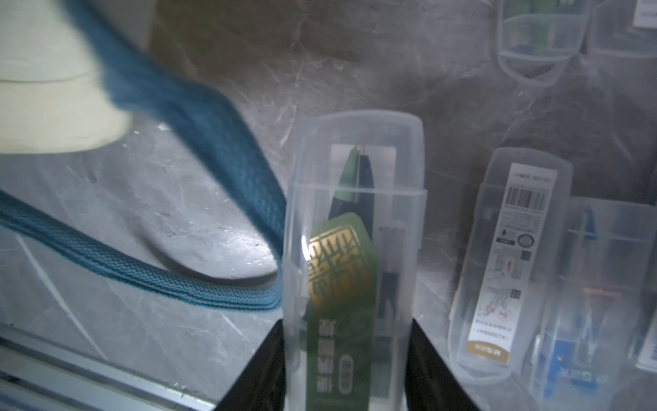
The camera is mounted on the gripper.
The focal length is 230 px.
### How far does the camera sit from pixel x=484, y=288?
140 millimetres

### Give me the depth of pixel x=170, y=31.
158 millimetres

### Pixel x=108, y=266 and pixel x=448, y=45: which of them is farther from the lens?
pixel x=108, y=266

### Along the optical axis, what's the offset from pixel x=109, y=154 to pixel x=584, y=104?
-35 millimetres

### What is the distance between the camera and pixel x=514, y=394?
160 millimetres

